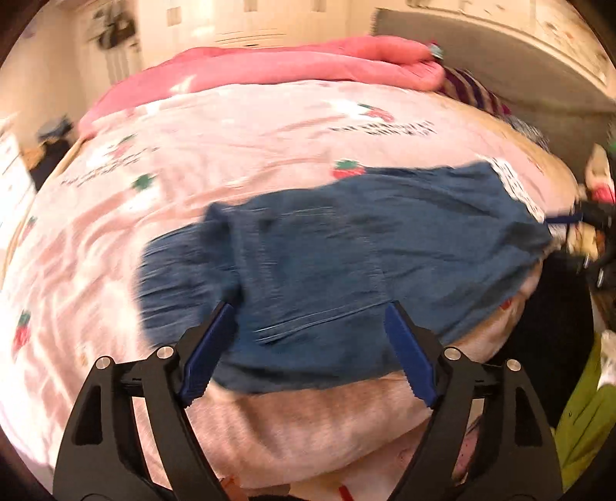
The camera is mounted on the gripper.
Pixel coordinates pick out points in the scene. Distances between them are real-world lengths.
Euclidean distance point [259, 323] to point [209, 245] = 6.4cm
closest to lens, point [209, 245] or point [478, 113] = Point [209, 245]
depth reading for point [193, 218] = 24.3cm
